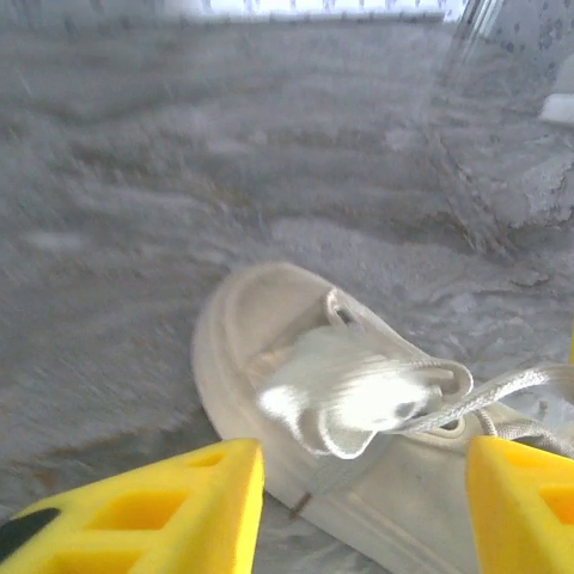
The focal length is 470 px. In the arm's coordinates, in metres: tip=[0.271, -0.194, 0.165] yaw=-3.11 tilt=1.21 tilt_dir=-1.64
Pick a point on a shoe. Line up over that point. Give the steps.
Shoe: at (376, 502)
Where the gripper would land: below the picture
Offset right in the picture ≈ 0.033 m
Offset up in the picture ≈ 0.028 m
Picture right, in the arm's axes = (cos(yaw), sin(yaw)) = (cos(-3.11), sin(-3.11)) = (-1.000, -0.032)
Picture up, in the arm's axes = (-sin(yaw), cos(yaw)) = (0.032, -1.000)
Move = offset right × picture right + offset up × picture up = 0.033 × (-1.000, -0.032) + 0.028 × (0.032, -1.000) = (-0.032, -0.029) m
Target = tip + move = (0.271, -0.194) + (-0.032, -0.029) = (0.239, -0.223) m
Length of the move = √((-0.032)² + (-0.029)²) = 0.043 m
Lined up before moving (within 0.02 m)? 0.043 ≥ 0.02, so no
